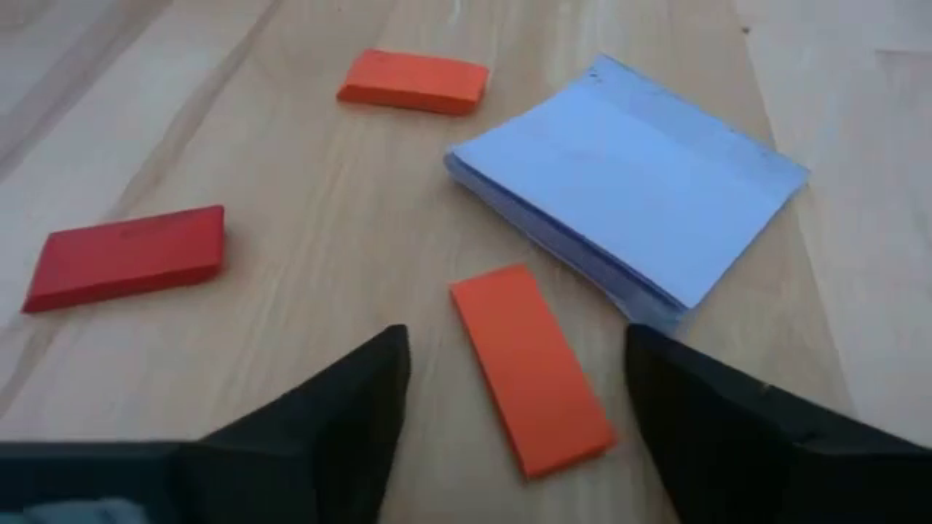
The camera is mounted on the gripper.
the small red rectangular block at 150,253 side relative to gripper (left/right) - Left
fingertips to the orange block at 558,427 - 0.03 m
